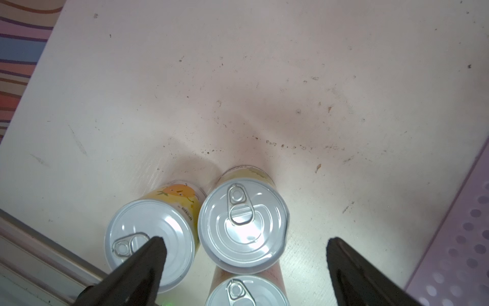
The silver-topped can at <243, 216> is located 0.043 m from the end effector's fingertips.
